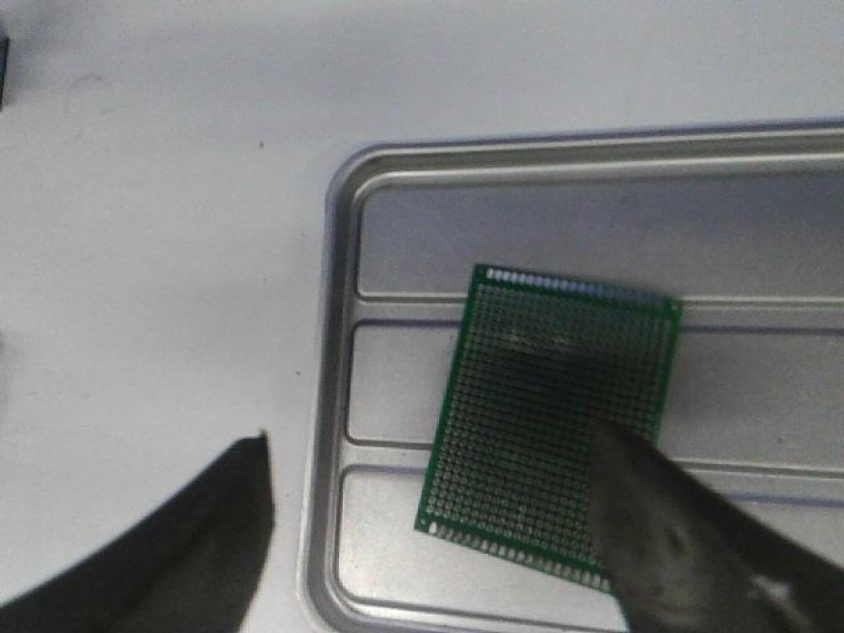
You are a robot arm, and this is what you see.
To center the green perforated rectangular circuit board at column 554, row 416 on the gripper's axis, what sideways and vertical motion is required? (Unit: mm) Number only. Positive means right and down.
(36, 27)
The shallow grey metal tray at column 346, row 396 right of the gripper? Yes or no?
no
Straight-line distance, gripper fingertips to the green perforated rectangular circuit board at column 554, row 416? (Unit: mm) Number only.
82
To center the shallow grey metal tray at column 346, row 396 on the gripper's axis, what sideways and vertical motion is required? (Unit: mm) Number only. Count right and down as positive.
(-26, 29)
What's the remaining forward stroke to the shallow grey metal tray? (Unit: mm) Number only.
83
